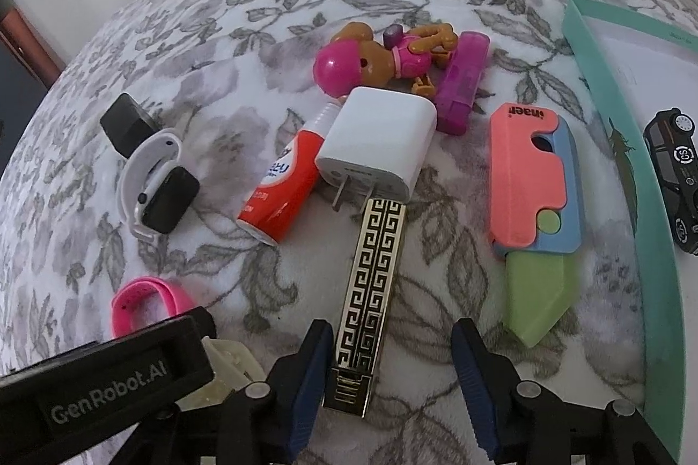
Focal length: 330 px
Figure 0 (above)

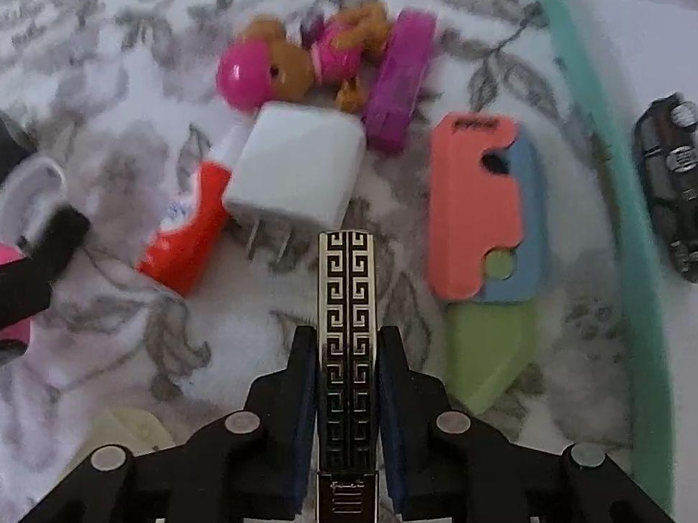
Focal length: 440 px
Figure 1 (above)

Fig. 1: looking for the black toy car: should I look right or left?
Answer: Right.
